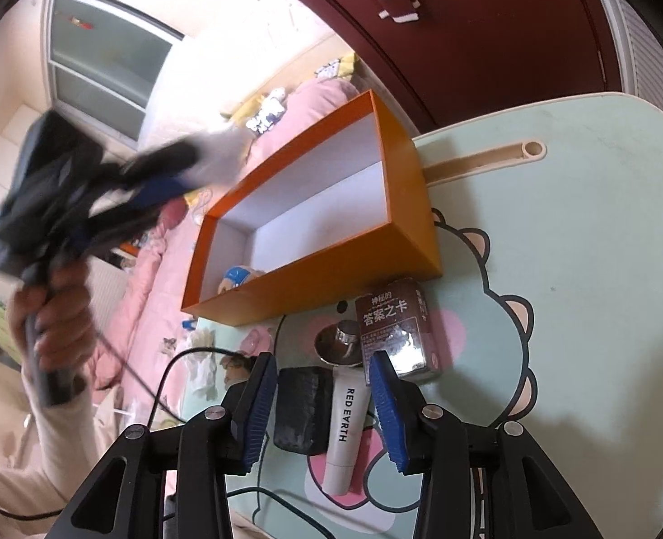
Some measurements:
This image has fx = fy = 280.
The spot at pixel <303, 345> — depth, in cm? 21.4 cm.
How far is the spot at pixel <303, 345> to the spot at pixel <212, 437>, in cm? 15.3 cm.
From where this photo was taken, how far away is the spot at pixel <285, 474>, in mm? 167 mm.
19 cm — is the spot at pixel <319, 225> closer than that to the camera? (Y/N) N.
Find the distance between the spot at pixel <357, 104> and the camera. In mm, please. 184 mm.
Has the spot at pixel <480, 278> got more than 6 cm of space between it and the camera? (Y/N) Y.
